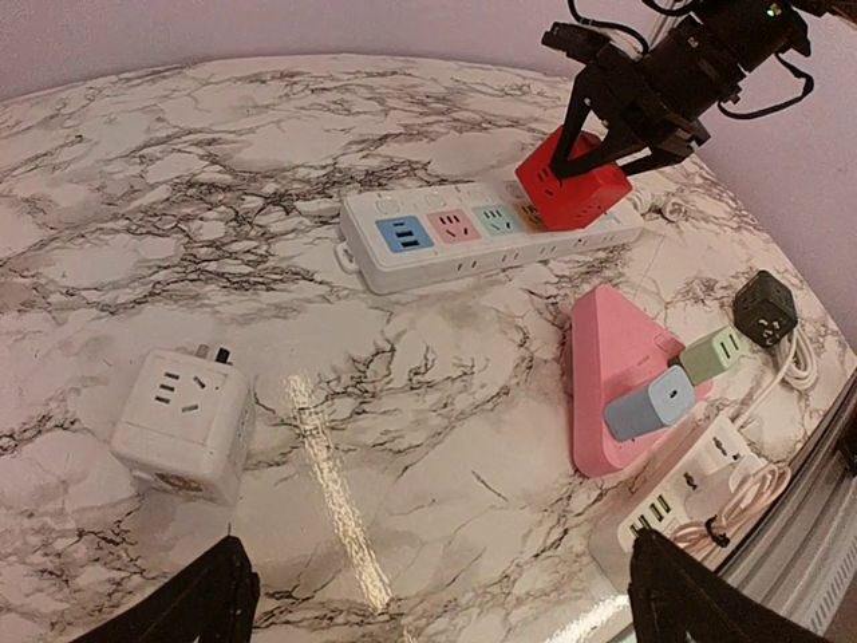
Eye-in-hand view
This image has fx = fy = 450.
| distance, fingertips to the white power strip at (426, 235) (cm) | 26.0 |
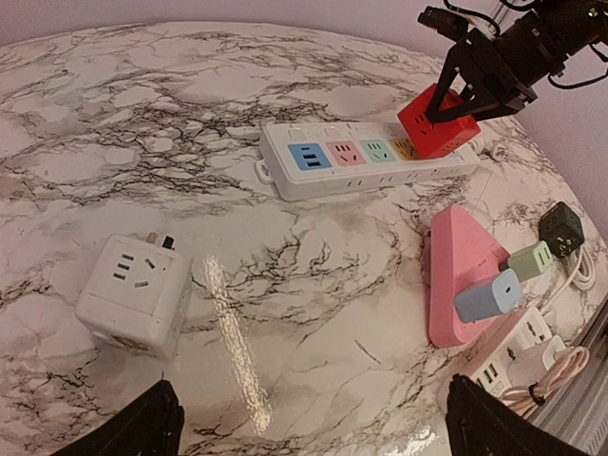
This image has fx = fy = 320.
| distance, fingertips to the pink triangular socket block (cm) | 23.1 |
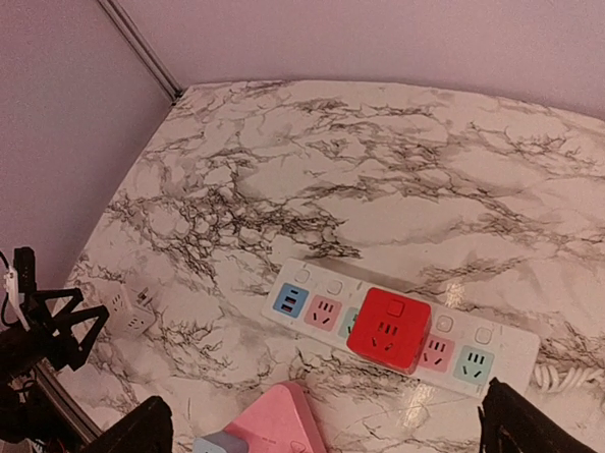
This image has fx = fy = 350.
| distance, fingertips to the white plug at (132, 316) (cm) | 42.7 |
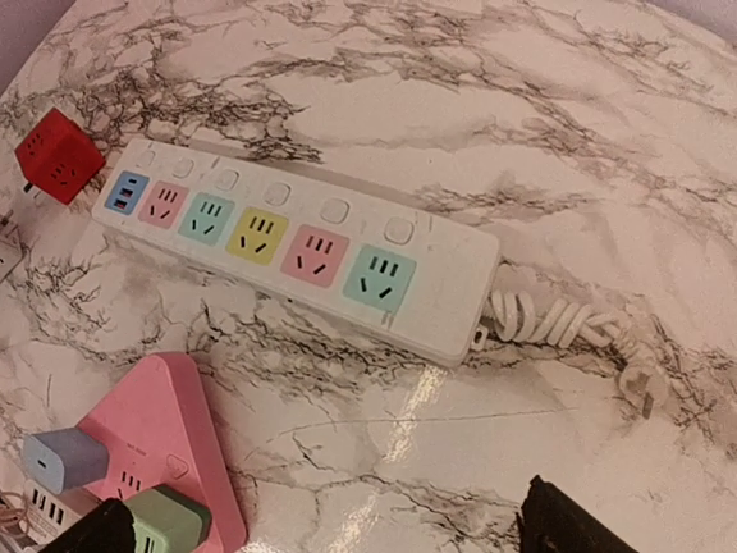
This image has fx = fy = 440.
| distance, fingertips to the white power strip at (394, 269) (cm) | 17.6 |
